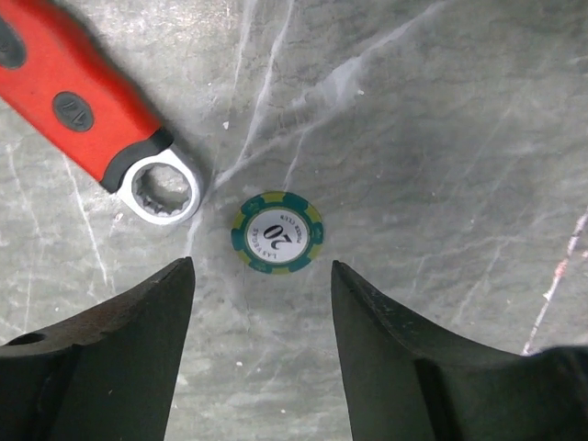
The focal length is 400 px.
### The spot at 578,366 from the spot at 219,102, distance? (in cm) Leave out the unit.
13.8

### Find the difference in distance from the camera, the spot at 246,390 versus the spot at 18,382. (in cm) Leave out the unit.
17.0

### Need the closer of the spot at 578,366 and the spot at 297,206 to the camera.
spot at 578,366

### Which has more distance from the camera: the spot at 487,102 or the spot at 371,402?
spot at 487,102

### How far does the spot at 219,102 lie from the point of view of this shot? (in cm) Leave out the unit.
14.8

### Q: distance between the spot at 371,402 and the spot at 487,102? (in cm) Leave out the unit.
12.1

